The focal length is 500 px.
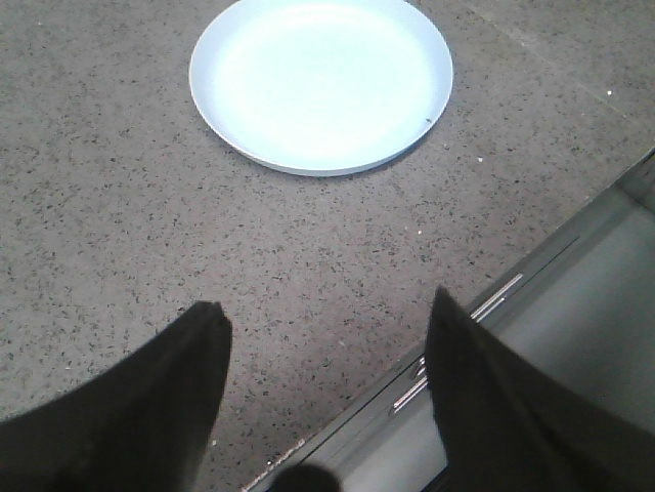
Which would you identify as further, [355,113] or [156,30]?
[156,30]

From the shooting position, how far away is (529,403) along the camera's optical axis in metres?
0.08

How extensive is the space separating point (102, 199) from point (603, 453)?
1.043 feet

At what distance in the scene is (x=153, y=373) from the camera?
0.272 ft

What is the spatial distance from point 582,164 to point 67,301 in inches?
13.12

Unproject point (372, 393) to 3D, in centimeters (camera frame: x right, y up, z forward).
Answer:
(2.3, -9.1, 26.9)

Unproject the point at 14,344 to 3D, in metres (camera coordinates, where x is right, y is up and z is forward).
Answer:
(-0.171, -0.066, 0.276)

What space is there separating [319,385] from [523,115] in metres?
0.24

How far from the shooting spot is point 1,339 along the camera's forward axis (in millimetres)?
278

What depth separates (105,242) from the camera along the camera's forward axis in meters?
0.31

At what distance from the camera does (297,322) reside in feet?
0.93

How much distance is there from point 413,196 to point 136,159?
0.19m

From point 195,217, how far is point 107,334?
8.4 cm

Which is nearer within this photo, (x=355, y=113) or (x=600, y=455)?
(x=600, y=455)

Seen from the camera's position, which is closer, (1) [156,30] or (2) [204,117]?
(2) [204,117]

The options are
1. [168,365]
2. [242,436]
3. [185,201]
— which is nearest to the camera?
[168,365]

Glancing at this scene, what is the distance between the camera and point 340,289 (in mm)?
293

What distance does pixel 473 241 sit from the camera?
308 millimetres

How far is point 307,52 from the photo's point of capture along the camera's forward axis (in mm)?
386

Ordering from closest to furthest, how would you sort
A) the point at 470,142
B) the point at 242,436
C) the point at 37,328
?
the point at 242,436 < the point at 37,328 < the point at 470,142

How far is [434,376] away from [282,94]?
28.6cm

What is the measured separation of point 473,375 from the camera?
3.73 inches

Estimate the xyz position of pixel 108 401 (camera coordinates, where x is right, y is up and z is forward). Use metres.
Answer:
(-0.032, -0.026, 0.074)
